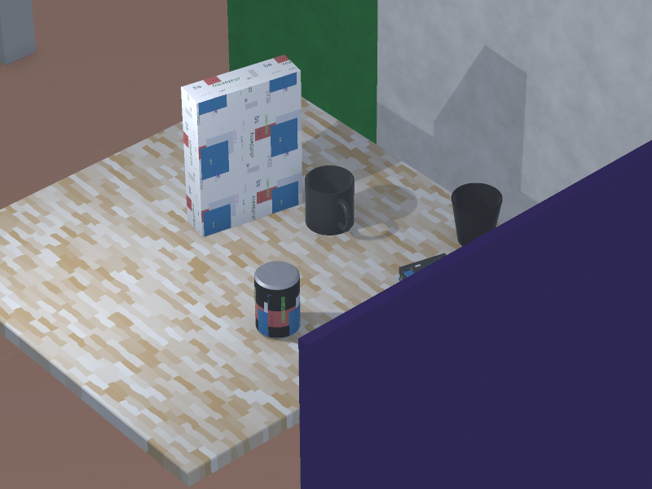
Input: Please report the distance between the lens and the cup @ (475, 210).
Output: 4.26 m
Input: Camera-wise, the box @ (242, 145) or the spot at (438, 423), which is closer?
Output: the spot at (438, 423)
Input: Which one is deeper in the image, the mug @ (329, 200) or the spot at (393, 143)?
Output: the spot at (393, 143)
